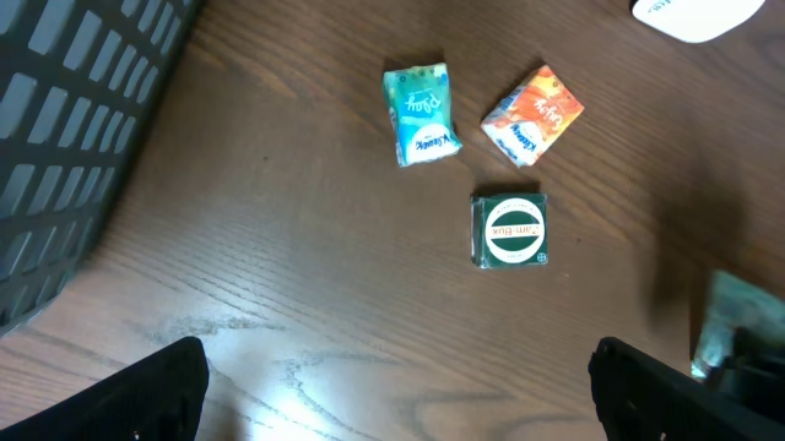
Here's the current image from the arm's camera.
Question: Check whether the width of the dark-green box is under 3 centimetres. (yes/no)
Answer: no

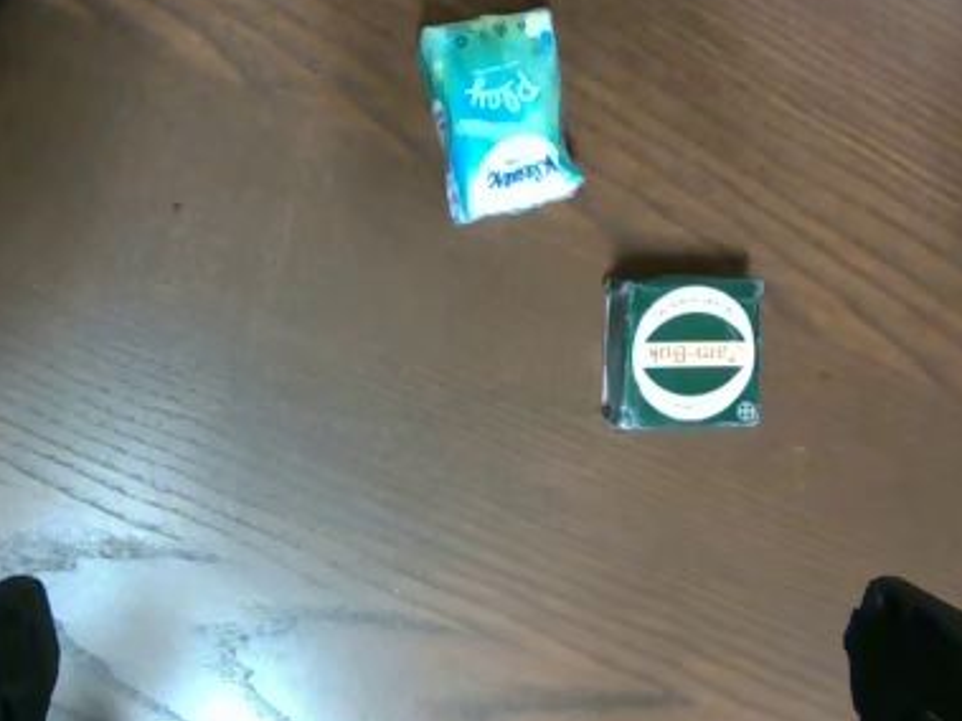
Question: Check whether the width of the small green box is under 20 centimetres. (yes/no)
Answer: yes

